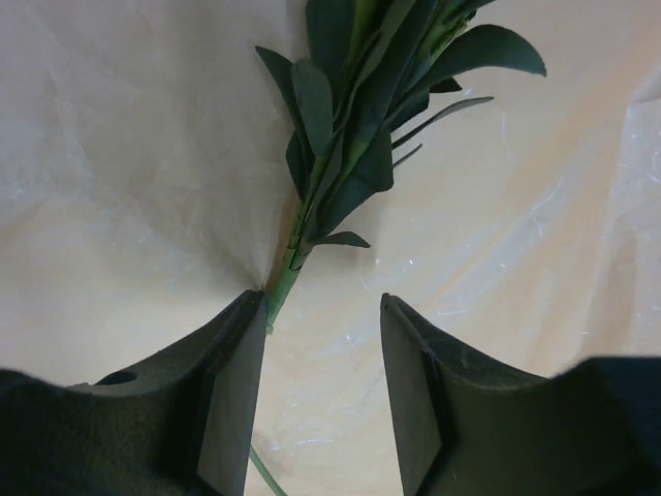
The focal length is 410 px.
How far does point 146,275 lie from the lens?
0.456ft

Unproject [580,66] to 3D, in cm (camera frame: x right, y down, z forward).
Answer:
(8.0, -5.9, 12.9)

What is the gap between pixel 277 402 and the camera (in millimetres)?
207

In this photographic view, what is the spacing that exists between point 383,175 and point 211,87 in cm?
5.2

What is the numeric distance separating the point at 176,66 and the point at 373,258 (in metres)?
0.10

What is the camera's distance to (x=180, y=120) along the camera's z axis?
11.0cm

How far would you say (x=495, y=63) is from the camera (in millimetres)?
106

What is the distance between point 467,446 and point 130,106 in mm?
108

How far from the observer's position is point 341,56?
0.10m

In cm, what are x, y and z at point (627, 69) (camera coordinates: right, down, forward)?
(9.9, -6.0, 13.4)

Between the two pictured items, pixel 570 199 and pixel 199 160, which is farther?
pixel 570 199

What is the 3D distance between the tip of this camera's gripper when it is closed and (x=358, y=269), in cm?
2.2

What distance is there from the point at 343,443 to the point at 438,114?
208 millimetres

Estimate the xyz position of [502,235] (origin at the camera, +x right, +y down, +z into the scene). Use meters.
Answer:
(0.072, -0.006, 0.171)

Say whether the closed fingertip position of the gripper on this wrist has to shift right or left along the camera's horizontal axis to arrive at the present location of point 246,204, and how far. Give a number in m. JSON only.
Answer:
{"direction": "left", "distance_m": 0.024}

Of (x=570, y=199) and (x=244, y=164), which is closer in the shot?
(x=244, y=164)

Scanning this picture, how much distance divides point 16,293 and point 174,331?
5.3 centimetres

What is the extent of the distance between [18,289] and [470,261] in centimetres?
16.9

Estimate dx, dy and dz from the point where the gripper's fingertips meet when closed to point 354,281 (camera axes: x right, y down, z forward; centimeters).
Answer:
(1.3, -0.5, 1.8)

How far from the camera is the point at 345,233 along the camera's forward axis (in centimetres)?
14.8

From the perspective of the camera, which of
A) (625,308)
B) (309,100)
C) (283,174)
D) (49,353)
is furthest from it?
(625,308)

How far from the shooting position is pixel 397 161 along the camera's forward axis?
13.5 cm

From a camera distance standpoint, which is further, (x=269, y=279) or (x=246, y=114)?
(x=269, y=279)

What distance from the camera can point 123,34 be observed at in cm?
9.5

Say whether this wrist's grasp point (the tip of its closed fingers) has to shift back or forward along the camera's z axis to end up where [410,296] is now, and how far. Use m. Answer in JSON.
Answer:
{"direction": "forward", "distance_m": 0.032}

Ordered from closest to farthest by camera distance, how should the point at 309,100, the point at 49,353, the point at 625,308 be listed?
1. the point at 309,100
2. the point at 49,353
3. the point at 625,308

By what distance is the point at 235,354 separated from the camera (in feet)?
0.33
